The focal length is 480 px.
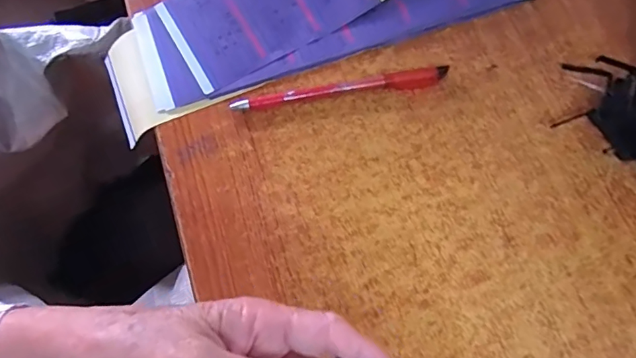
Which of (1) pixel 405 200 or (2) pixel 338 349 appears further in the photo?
(1) pixel 405 200

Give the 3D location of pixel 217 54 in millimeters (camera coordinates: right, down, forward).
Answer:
(-83, -103, 397)

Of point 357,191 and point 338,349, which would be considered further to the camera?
point 357,191

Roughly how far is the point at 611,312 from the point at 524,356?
0.070 metres

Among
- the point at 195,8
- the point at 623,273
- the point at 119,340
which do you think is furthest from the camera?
the point at 195,8

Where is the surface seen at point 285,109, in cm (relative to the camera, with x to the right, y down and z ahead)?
(-2.6, -5.6, 38.5)

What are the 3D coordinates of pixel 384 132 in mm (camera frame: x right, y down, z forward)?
(52, -37, 378)

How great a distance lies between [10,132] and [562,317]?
554 millimetres

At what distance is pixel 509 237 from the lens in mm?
350

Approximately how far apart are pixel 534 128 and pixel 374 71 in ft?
0.442

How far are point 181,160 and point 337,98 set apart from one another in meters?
0.133

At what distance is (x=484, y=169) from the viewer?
368 millimetres

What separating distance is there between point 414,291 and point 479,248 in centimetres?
5.8

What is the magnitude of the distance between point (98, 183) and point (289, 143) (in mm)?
512

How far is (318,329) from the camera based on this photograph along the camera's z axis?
0.234m

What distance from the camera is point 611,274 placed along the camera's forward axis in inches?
13.39

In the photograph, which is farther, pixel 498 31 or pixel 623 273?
pixel 498 31

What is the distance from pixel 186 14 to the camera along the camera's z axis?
0.404m

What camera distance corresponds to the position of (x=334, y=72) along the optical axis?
0.396 meters

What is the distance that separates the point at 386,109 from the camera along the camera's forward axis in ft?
1.262

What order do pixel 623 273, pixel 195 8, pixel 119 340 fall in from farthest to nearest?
pixel 195 8 → pixel 623 273 → pixel 119 340

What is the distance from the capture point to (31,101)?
51.3 centimetres

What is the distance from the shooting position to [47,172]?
0.674 meters
